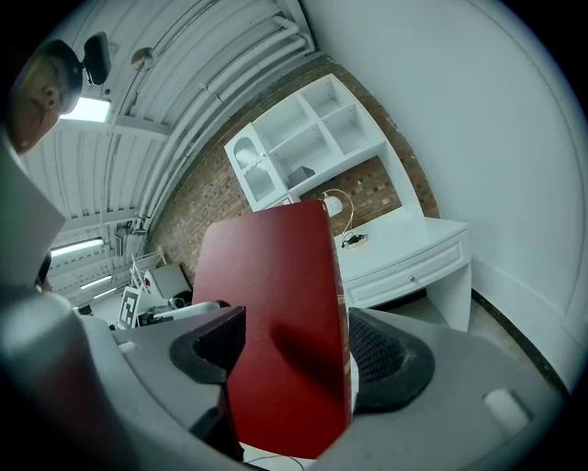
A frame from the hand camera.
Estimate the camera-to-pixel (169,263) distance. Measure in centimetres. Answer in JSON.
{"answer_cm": 237.9}
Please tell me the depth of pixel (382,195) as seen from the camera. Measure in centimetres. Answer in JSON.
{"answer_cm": 95.9}
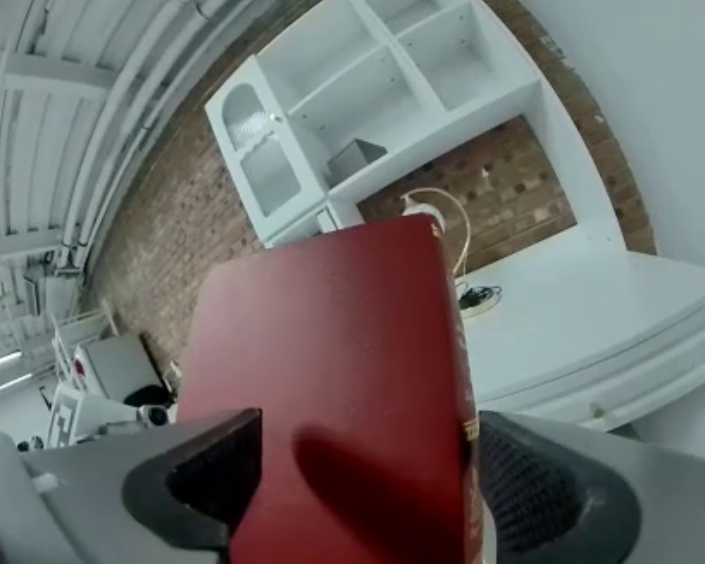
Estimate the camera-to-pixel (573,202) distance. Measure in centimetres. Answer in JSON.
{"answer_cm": 67.7}
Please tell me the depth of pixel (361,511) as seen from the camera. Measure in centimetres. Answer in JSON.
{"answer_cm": 10.3}
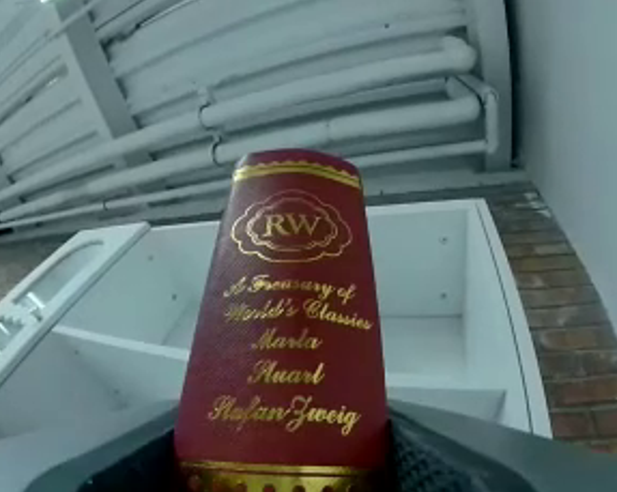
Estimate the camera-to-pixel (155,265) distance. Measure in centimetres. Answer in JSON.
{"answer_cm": 74.5}
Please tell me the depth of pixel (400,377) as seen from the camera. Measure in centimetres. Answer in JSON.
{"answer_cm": 29.4}
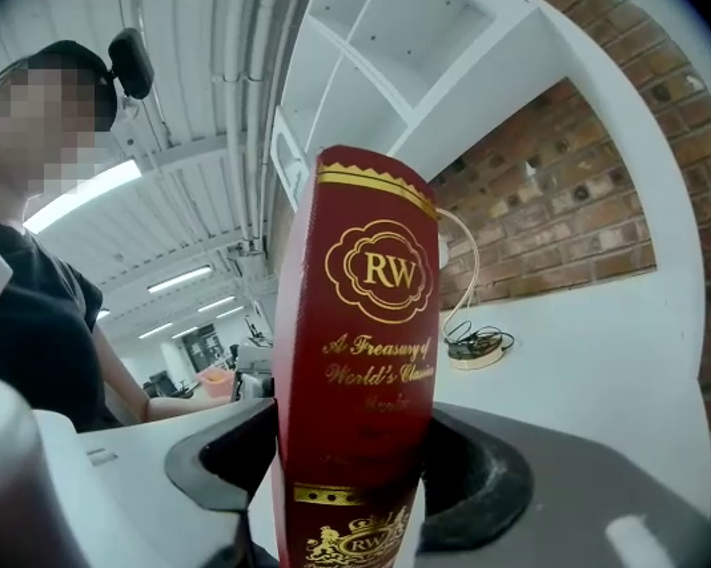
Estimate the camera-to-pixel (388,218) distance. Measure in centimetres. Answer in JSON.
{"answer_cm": 7.6}
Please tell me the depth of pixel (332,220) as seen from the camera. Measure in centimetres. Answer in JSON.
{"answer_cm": 7.1}
